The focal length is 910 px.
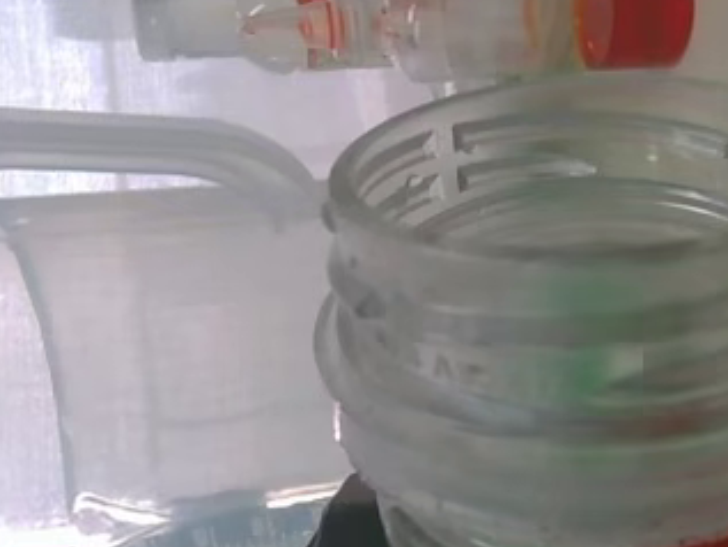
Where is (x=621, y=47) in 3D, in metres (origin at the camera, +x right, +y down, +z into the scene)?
(0.086, -0.076, 0.305)

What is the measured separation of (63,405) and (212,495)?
59 millimetres

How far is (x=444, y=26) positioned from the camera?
1.024ft

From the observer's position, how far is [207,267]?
1.131 feet

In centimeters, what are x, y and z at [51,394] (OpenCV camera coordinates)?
(-10.7, 4.2, 32.8)

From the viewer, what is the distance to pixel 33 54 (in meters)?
0.791

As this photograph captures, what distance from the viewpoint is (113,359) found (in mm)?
332

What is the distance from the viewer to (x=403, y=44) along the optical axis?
1.036 ft

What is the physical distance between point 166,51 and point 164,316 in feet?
0.830

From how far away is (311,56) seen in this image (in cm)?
31.9

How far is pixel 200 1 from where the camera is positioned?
539 mm

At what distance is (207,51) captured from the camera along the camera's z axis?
0.546 m

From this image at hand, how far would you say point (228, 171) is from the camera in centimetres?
36.6

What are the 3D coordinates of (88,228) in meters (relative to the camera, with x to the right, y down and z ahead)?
(-0.098, -0.015, 0.348)
